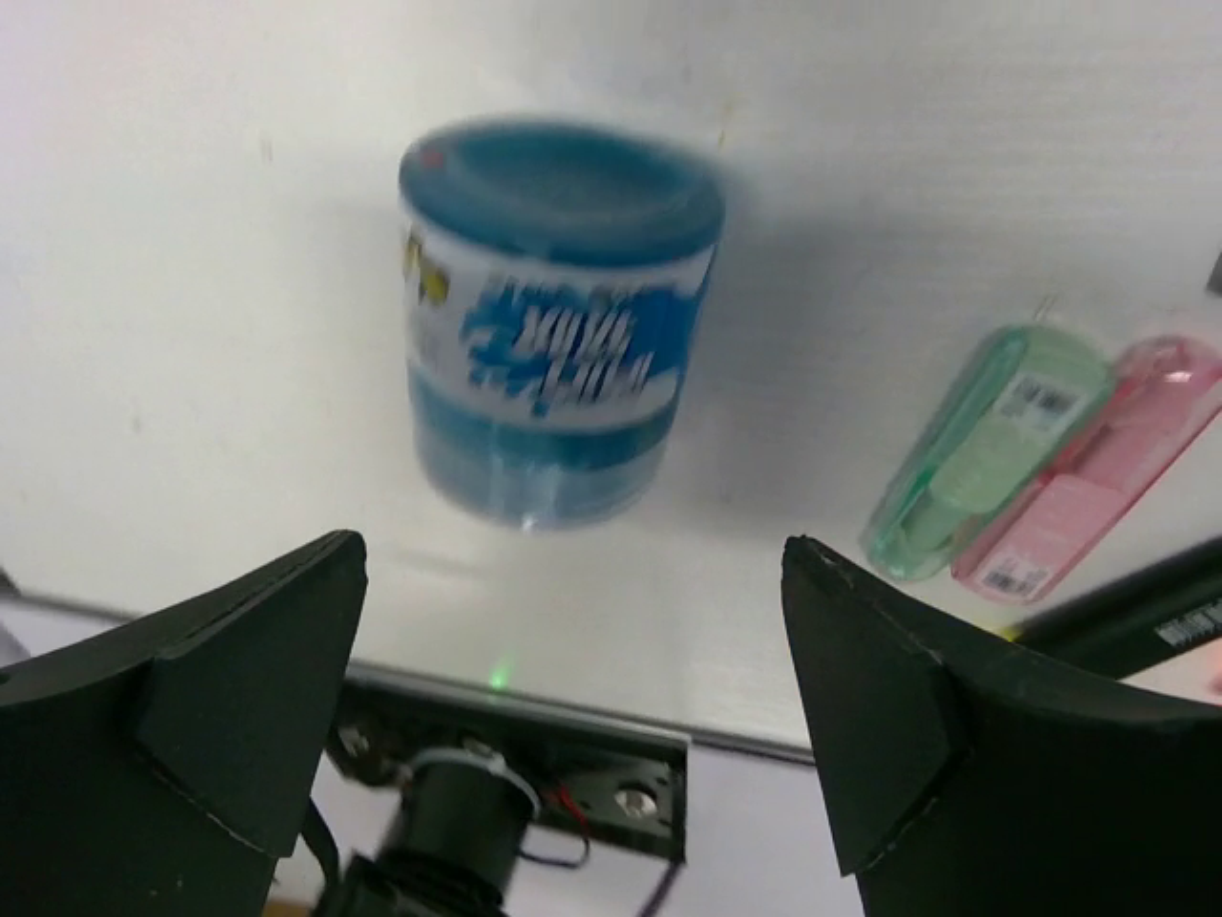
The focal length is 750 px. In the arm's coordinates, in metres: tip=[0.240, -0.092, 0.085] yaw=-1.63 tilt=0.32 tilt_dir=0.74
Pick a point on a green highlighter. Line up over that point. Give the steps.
Green highlighter: pixel (1033, 383)
Where the gripper would land: (594, 487)
Error right in the picture ≈ 0.093 m
Error up in the picture ≈ 0.015 m
Picture right, in the arm's axes = (cos(yaw), sin(yaw)) = (cos(-1.63), sin(-1.63)) = (-0.059, -0.998)
Picture up, in the arm's axes = (-sin(yaw), cos(yaw)) = (0.998, -0.059)
Move = error right × picture right + error up × picture up = 0.093 × (-0.059, -0.998) + 0.015 × (0.998, -0.059) = (0.009, -0.094) m
New position = tip + move = (0.240, -0.092) + (0.009, -0.094) = (0.249, -0.186) m
Distance to move = √(0.009² + (-0.094)²) = 0.094 m
Lined up already (within 0.02 m)? 0.094 ≥ 0.02, so no
